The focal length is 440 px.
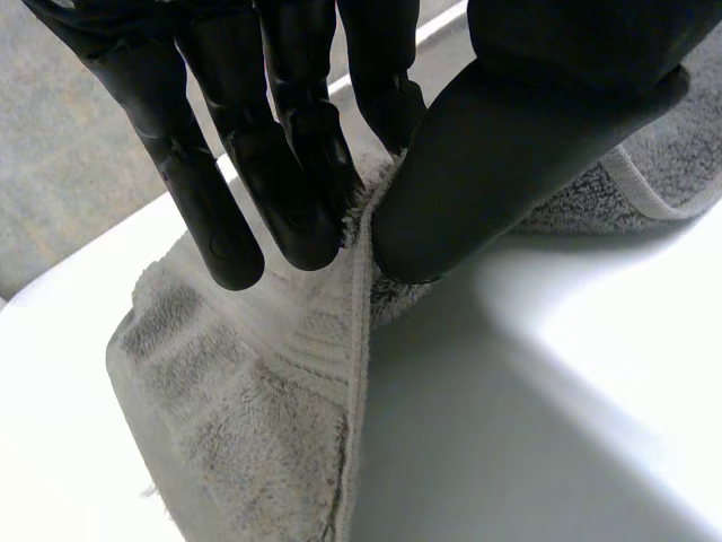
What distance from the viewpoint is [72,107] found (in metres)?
0.59

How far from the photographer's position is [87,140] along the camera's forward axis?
61.1cm

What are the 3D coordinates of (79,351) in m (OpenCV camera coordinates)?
(-0.276, 0.075, 0.429)

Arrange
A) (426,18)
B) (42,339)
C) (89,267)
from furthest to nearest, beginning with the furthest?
(426,18)
(89,267)
(42,339)

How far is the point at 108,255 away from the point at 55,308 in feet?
0.33

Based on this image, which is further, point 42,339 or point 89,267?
point 89,267

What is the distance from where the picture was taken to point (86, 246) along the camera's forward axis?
64.0 centimetres

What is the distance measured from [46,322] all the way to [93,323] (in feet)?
0.25

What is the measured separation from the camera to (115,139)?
62.3cm

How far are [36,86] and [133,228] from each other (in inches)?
8.31

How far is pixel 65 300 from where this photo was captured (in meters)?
0.53

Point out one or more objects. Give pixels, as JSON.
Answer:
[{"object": "towel", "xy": [249, 408]}]

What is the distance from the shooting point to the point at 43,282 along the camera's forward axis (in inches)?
23.84

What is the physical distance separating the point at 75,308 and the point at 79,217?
20.3 centimetres

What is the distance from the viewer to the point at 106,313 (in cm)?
48.4

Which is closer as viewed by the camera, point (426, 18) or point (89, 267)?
point (89, 267)

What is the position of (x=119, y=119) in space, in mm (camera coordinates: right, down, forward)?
(-341, -218, 615)

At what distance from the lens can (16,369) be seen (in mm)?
431
